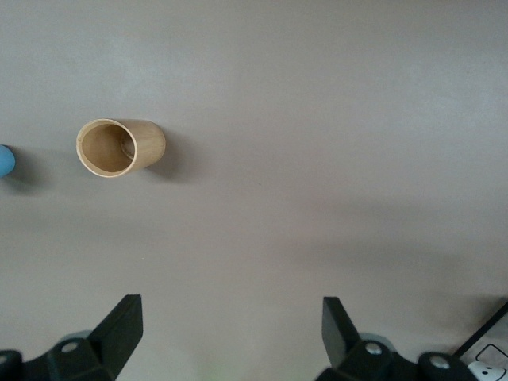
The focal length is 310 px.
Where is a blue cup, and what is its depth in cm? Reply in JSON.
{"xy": [8, 162], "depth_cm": 52.8}
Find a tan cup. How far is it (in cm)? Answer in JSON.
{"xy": [113, 148], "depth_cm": 49.3}
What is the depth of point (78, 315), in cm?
61.1
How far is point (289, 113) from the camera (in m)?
0.517
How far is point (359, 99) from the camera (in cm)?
50.9
